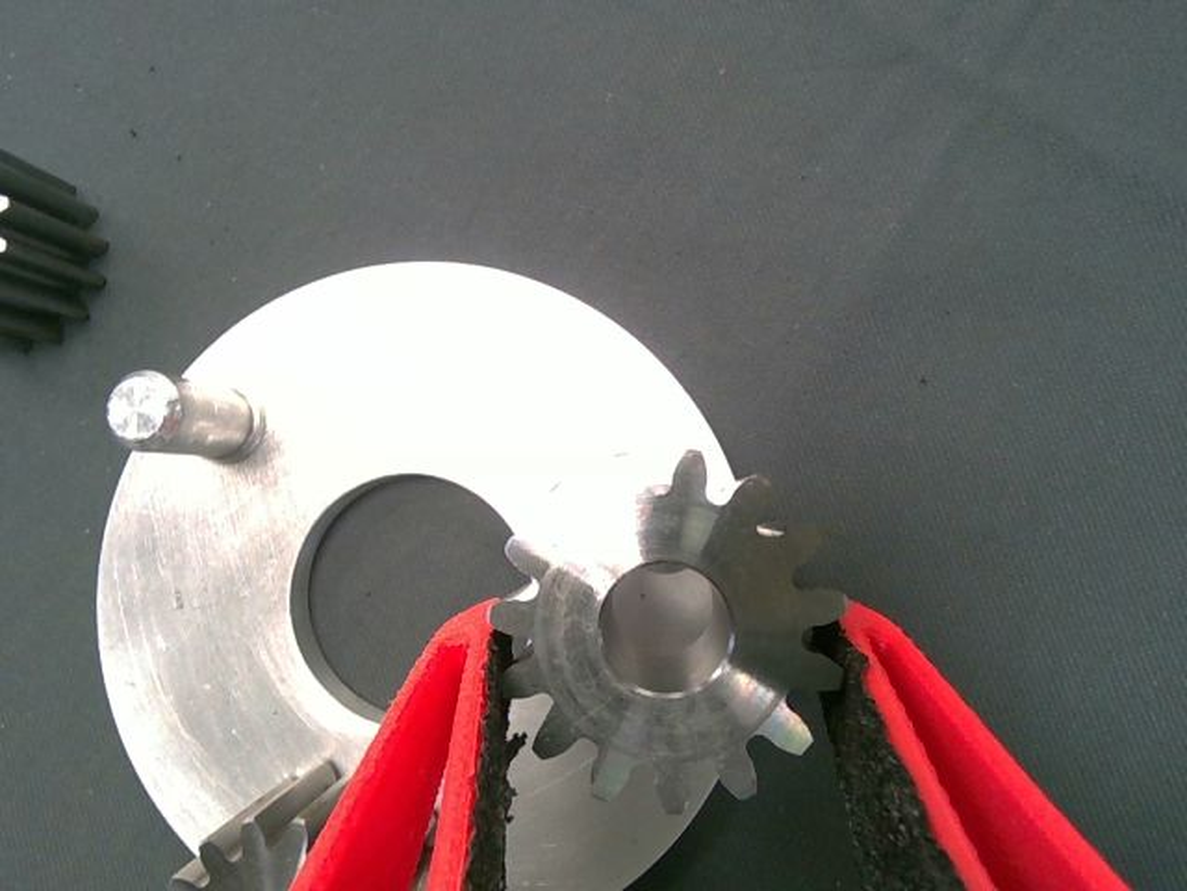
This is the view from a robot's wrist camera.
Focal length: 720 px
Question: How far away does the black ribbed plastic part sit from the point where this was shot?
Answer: Approximately 14.8 centimetres.

